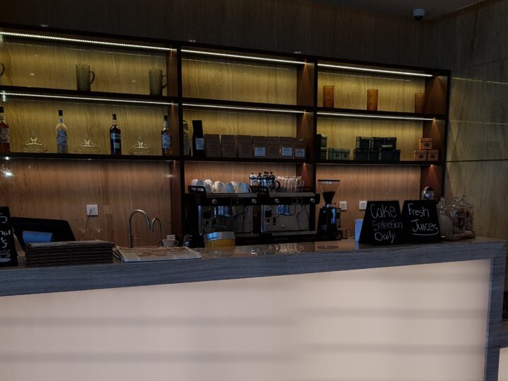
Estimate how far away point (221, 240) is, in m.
2.412
